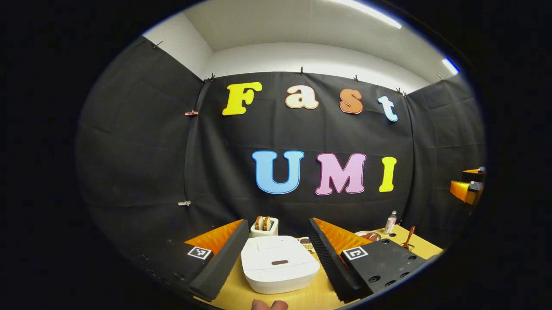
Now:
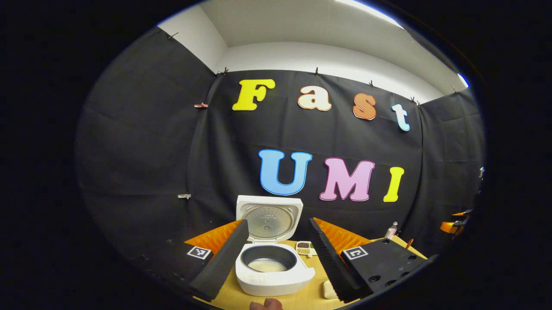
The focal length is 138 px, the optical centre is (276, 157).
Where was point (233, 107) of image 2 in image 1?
[223, 112]
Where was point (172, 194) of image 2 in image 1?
[172, 203]
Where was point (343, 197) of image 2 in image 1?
[339, 190]
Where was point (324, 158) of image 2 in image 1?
[316, 154]
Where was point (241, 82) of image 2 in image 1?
[229, 87]
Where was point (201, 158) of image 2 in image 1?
[197, 165]
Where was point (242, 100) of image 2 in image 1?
[231, 105]
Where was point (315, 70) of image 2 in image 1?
[300, 70]
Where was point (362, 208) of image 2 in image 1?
[358, 199]
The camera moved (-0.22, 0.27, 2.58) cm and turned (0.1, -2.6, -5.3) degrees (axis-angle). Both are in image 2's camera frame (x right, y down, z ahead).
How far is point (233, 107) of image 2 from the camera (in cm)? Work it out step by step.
Match in image 1: (223, 112)
Lens distortion: too large to triangulate
Depth by eye: about 89.1 cm
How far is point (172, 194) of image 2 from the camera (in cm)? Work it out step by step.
Match in image 1: (172, 203)
Lens distortion: too large to triangulate
Depth by eye: about 67.1 cm
